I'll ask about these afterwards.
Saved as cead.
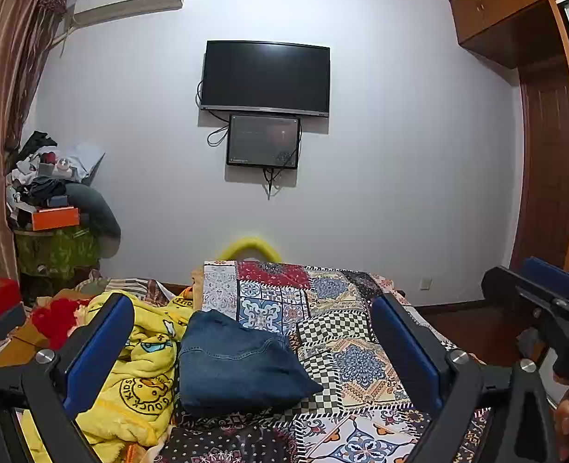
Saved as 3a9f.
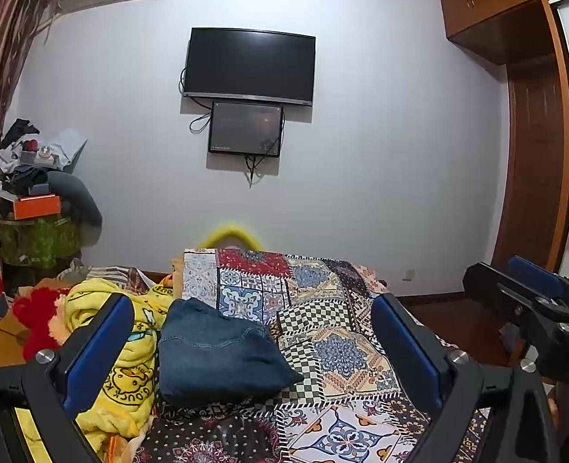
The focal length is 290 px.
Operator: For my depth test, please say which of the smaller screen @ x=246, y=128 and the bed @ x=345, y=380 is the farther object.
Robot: smaller screen
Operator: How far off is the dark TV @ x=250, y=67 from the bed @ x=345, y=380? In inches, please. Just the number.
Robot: 58.1
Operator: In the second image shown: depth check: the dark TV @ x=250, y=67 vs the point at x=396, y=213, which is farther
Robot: point at x=396, y=213
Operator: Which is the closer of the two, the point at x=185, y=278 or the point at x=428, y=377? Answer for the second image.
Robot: point at x=428, y=377
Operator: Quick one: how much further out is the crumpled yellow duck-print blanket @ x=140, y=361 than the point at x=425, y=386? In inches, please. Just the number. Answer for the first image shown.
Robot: 15.8
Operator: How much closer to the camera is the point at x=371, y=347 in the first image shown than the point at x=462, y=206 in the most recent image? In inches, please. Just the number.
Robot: 49.1
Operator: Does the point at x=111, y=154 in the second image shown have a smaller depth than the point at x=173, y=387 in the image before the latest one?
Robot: no
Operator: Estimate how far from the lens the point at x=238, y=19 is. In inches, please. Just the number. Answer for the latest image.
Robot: 51.4
